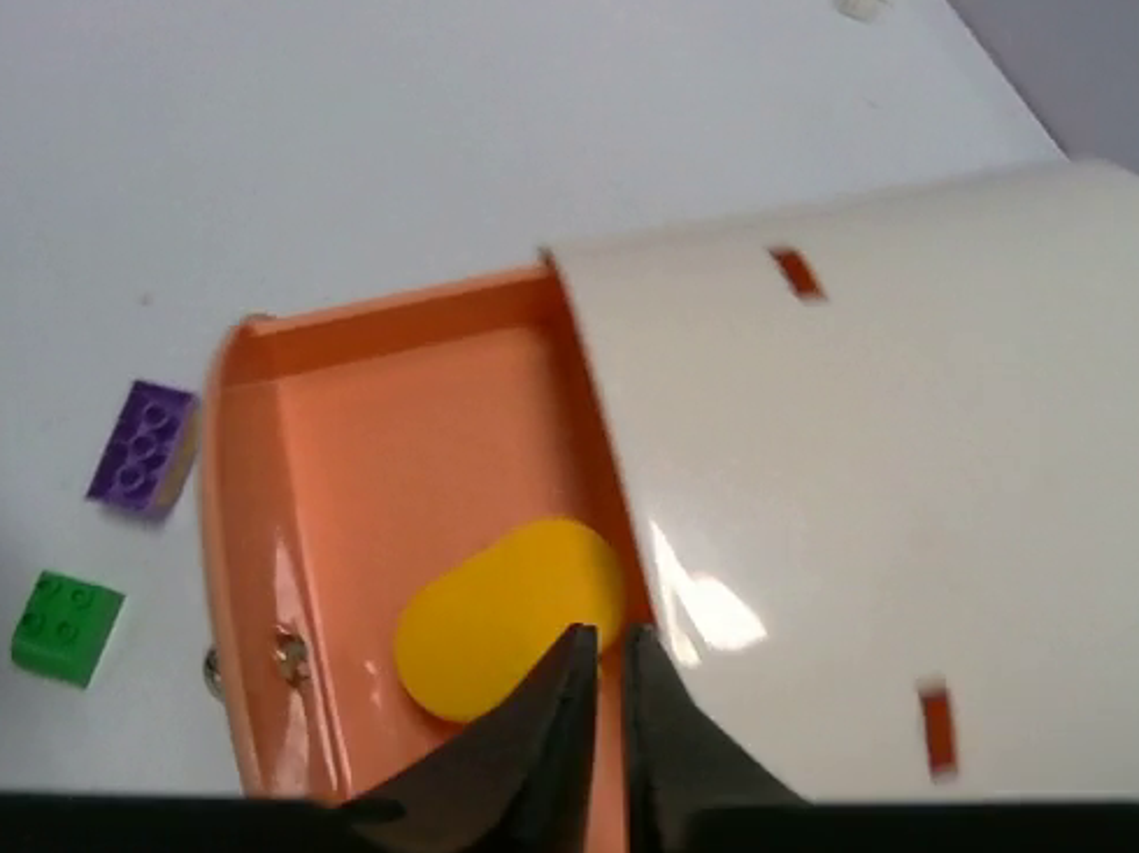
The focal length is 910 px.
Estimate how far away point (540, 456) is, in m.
0.27
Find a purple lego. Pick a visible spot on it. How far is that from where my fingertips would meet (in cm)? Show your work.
Where the fingertips would meet: at (610, 645), depth ≈ 14.9 cm
Purple lego: at (140, 477), depth ≈ 42.8 cm
Forward = object depth - fingertip depth = 42.8 - 14.9 = 27.9 cm
Right of the fingertips ≈ -23.4 cm
Down from the fingertips ≈ -4.8 cm
Distance = sqrt(forward^2 + right^2 + down^2) = sqrt(27.9^2 + (-23.4)^2 + (-4.8)^2) = 36.7 cm
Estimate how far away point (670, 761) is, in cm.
9.0
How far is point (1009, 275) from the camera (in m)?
0.22
